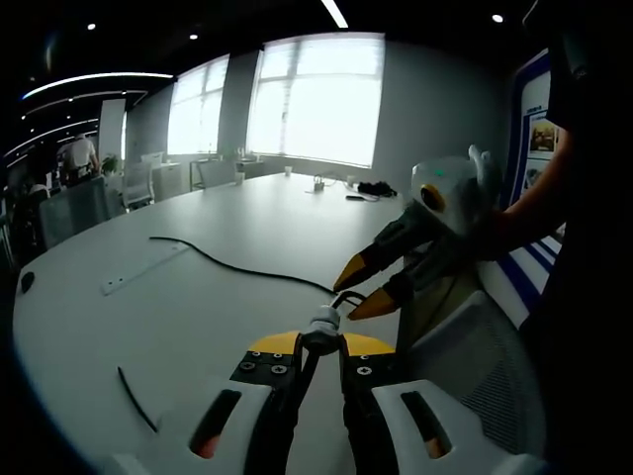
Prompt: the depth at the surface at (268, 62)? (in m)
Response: The camera is 2.302 m from the surface at (268, 62).

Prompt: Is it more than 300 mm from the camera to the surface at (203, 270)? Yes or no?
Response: yes

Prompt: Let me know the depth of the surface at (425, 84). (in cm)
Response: Depth: 161.0 cm.

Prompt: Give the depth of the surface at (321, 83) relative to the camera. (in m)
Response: It's 2.173 m away.

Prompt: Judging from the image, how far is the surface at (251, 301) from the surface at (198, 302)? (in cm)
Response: Roughly 11.1 cm.

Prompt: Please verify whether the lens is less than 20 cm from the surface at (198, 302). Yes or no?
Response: no

